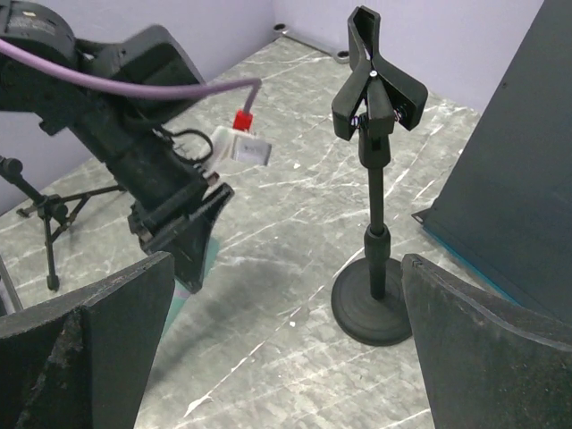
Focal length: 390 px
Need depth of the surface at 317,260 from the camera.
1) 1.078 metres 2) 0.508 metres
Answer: 2
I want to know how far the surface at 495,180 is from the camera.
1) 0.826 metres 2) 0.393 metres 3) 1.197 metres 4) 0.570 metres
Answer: 2
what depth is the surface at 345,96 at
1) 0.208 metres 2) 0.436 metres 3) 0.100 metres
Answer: 1
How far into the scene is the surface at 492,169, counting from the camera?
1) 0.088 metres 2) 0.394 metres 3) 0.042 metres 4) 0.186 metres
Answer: 2
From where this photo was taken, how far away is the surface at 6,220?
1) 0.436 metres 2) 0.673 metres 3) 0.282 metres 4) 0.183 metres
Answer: 2
